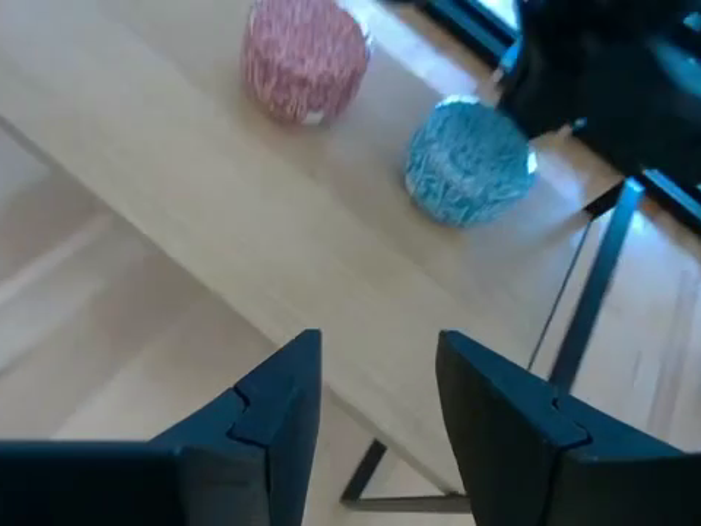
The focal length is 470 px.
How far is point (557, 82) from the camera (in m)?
0.228
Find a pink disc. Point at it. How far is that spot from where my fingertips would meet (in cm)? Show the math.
Where the fingertips would meet: at (378, 350), depth ≈ 11.0 cm
Pink disc: at (305, 51), depth ≈ 21.6 cm
Ahead = object depth − fingertip depth = 21.6 − 11.0 = 10.6 cm
Right of the fingertips ≈ -2.3 cm
Down from the fingertips ≈ -11.8 cm
Straight-line distance = √(ahead² + right² + down²) = √(10.6² + (-2.3)² + (-11.8)²) = 16.0 cm
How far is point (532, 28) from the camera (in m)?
0.232
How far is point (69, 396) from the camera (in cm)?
28.6
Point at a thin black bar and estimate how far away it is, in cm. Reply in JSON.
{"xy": [574, 342], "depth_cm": 20.3}
